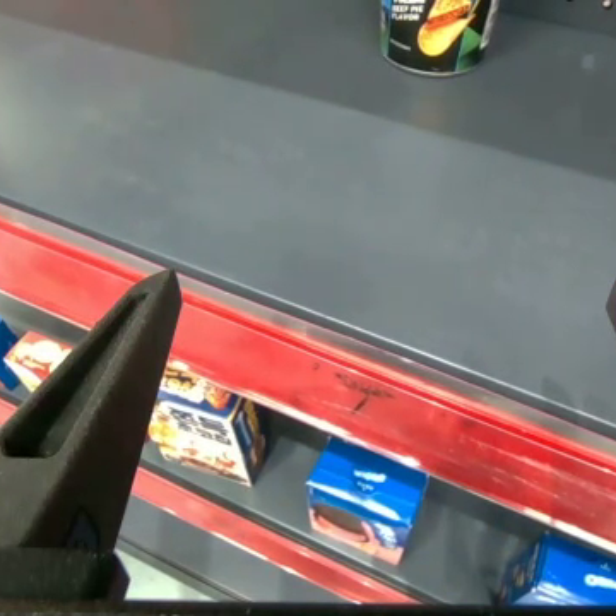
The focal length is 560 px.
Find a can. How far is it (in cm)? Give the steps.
Position in the image: (435, 31)
Endpoints: (382, 37), (488, 37)
Size in the image = 488 - 382 = 106 px
Actual size ~ 6.1 cm
Distance = focal length * actual size / size in the image = 560 * 6.1 / 106 = 32.2 cm
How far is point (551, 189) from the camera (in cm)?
26.4
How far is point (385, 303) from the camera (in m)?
0.225
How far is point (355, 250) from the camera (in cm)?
24.1
